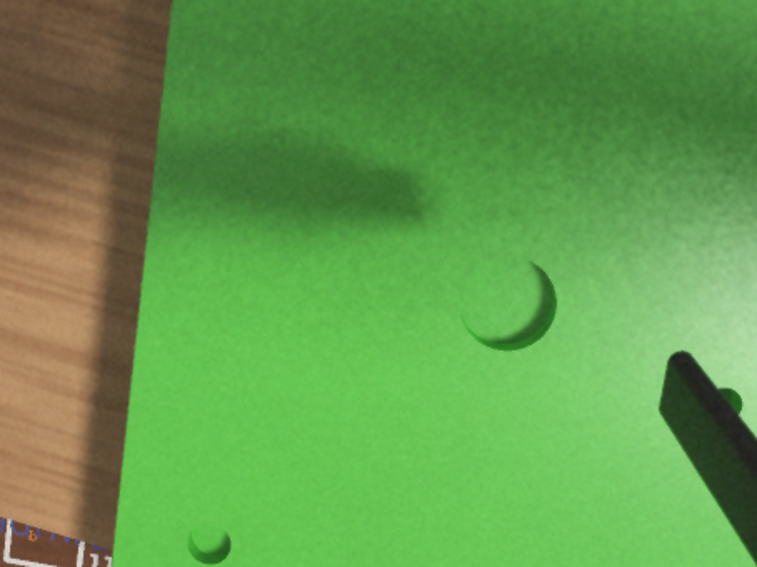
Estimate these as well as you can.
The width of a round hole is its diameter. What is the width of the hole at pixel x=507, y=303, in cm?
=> 2.2 centimetres
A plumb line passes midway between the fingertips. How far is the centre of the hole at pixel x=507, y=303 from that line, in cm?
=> 3.6 centimetres
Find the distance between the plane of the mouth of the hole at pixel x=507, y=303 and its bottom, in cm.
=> 0.6 centimetres
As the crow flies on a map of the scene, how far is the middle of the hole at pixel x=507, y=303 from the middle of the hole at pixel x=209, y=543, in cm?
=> 9.4 centimetres
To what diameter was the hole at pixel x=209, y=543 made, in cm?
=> 1.1 centimetres
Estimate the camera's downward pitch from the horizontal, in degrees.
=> 77 deg
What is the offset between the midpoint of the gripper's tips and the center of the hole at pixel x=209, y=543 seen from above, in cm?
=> 7.7 centimetres
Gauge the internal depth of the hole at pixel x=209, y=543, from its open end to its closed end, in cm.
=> 0.4 centimetres
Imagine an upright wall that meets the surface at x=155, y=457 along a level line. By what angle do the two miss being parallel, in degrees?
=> 90 deg
